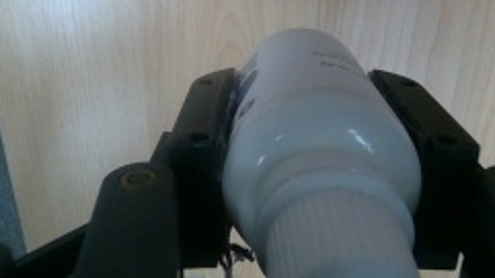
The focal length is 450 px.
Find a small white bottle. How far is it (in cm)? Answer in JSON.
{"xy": [321, 176], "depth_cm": 6.6}
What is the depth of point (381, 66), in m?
0.249
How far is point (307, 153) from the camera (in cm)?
7.1
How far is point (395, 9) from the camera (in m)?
0.237
